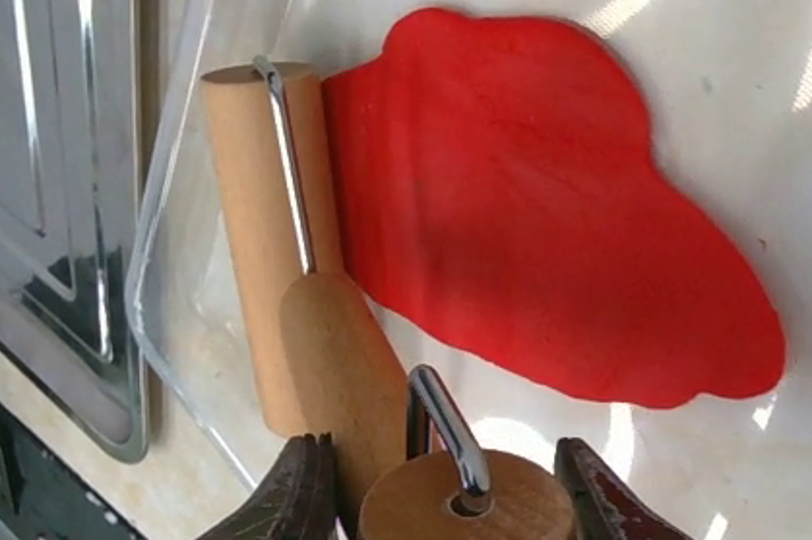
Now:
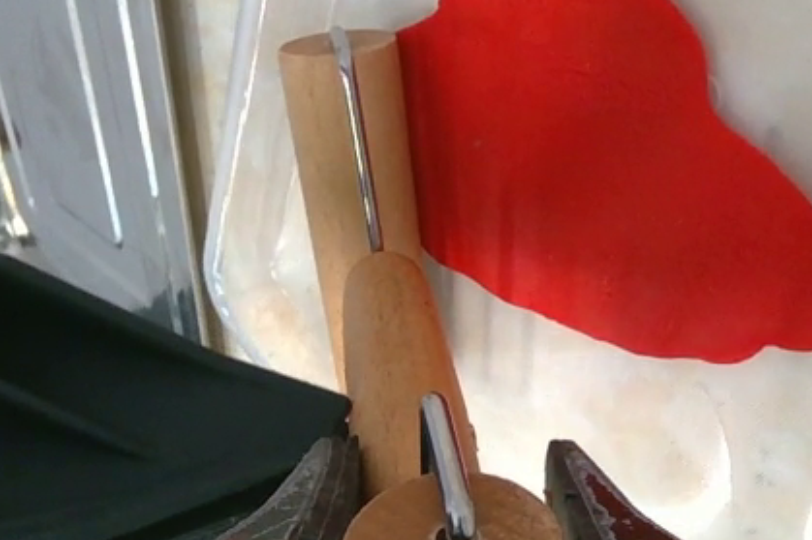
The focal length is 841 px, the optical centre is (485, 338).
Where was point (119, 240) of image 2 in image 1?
[40, 227]
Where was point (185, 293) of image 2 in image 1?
[119, 296]
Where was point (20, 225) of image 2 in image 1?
out of view
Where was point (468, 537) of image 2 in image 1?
on the gripper
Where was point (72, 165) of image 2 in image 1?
out of view
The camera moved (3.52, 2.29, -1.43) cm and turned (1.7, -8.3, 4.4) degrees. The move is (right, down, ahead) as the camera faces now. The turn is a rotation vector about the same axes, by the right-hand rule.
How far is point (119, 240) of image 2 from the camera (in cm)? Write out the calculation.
In image 1: (40, 227)
Lens distortion: small
Corrected for the turn = (40, 227) rotated by (-1.7, 8.3, -4.4) degrees = (181, 286)
Disparity in x = 181 - 119 = 62 px
Pixels from centre = 181 - 485 = -304 px
Depth = (focal length × move right - pixels from centre × move ahead) / disparity = (841 × 3.52 - (-304) × (-1.43)) / 62 = (2960.32 - 434.72) / 62 = 2525.6 / 62 = 40.7 cm
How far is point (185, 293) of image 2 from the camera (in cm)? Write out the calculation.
In image 1: (119, 296)
Lens distortion: small
Corrected for the turn = (119, 296) rotated by (-1.7, 8.3, -4.4) degrees = (255, 345)
Disparity in x = 255 - 185 = 70 px
Pixels from centre = 255 - 485 = -230 px
Depth = (focal length × move right - pixels from centre × move ahead) / disparity = (841 × 3.52 - (-230) × (-1.43)) / 70 = (2960.32 - 328.9) / 70 = 2631.42 / 70 = 37.6 cm
